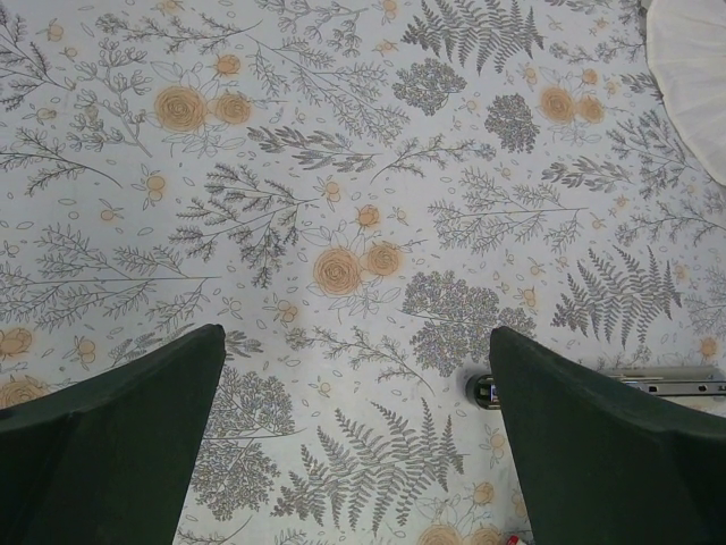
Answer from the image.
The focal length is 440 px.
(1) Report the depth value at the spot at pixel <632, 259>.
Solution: roughly 43.8 centimeters
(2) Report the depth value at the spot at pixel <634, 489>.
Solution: roughly 7.0 centimeters
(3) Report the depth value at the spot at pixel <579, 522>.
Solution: roughly 8.9 centimeters
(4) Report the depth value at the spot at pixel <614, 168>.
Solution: roughly 45.0 centimeters
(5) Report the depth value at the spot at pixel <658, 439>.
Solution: roughly 6.5 centimeters
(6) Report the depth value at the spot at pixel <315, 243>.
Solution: roughly 36.2 centimeters
